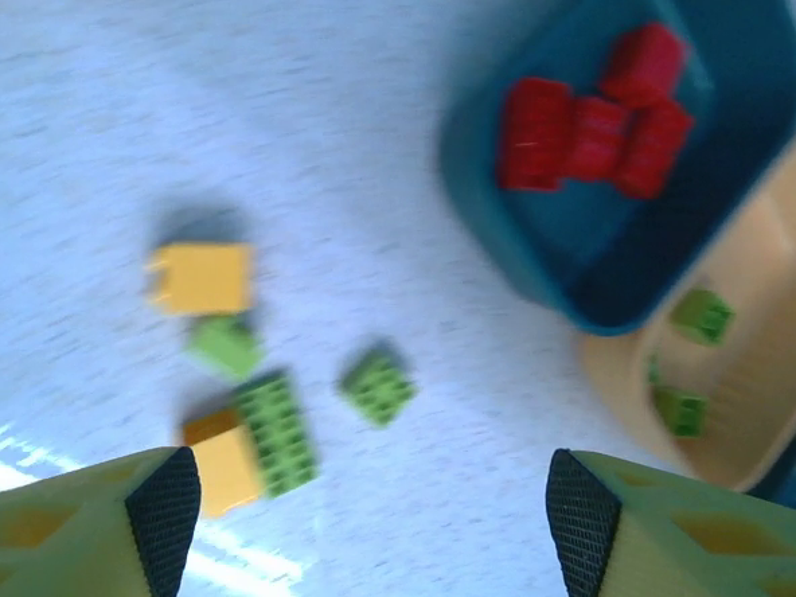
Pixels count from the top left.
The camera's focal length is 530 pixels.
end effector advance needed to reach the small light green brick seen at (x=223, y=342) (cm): 13.8
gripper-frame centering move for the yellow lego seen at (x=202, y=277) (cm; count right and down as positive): -7.9, 3.3
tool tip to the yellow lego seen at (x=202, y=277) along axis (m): 0.146
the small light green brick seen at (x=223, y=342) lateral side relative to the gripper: left
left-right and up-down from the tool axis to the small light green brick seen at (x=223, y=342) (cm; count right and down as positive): -7.1, 6.3
